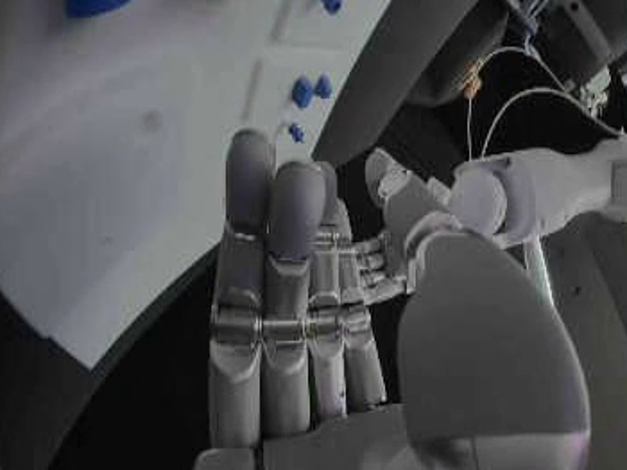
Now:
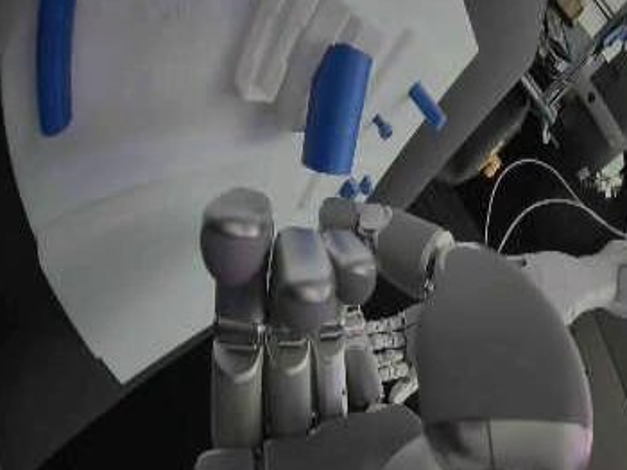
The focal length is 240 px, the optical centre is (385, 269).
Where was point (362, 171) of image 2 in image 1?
[317, 68]
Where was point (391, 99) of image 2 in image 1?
out of view
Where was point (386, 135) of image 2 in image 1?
[334, 10]
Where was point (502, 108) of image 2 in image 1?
[476, 20]
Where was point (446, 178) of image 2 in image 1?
[424, 100]
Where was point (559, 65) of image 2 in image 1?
out of view
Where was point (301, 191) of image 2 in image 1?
[244, 95]
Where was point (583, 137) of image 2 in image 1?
[566, 49]
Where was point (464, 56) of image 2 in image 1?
out of view
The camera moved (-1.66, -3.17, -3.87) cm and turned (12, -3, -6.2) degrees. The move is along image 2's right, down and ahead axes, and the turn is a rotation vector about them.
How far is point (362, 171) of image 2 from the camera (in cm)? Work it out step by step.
Match in image 1: (317, 68)
Lens distortion: too large to triangulate
Depth by eye ≈ 29.5 cm
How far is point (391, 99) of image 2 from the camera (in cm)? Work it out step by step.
Match in image 1: out of view, so can't triangulate
Depth by eye ≈ 20.9 cm
